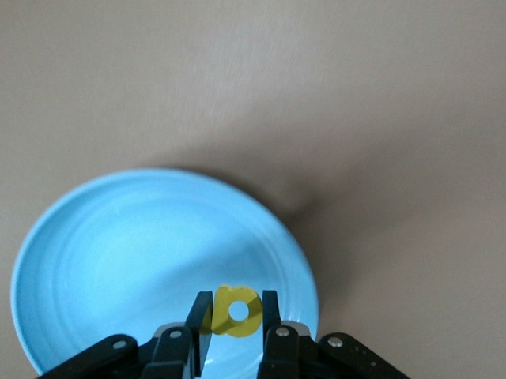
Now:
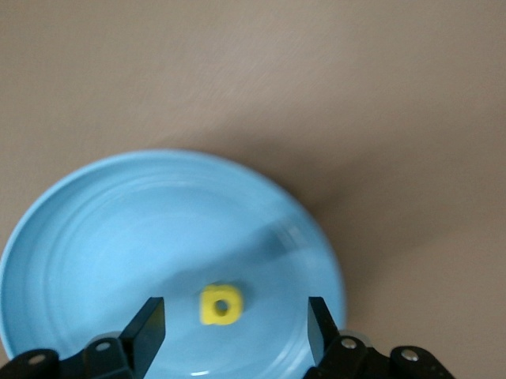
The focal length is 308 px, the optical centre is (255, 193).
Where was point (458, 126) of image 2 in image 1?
[421, 137]
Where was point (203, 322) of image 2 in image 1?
hidden
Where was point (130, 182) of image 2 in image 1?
[125, 197]
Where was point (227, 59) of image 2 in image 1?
[207, 83]
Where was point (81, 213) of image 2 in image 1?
[83, 225]
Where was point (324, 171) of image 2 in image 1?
[300, 181]
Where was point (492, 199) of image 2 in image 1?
[455, 202]
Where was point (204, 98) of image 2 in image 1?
[188, 118]
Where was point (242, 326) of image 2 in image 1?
hidden
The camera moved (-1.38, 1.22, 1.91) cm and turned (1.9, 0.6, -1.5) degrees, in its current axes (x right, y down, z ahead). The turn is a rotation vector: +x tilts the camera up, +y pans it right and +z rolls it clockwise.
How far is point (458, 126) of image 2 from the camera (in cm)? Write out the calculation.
Same point in image 1: (421, 137)
Lens distortion: small
With the camera's turn undone = (421, 137) rotated by (-1.9, -0.6, 1.5) degrees = (417, 152)
Disparity in x = 417 − 458 = -41 px
Pixels from centre = 417 − 255 = 162 px
Depth = (focal length × move right − pixels from centre × move ahead) / disparity = (308 × (-1.38) − 162 × 1.91) / (-41) = (-425.04 − 309.42) / (-41) = -734.46 / (-41) = 17.9 cm
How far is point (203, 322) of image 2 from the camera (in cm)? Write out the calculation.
Same point in image 1: hidden, so can't triangulate
Estimated depth ≈ 18.6 cm
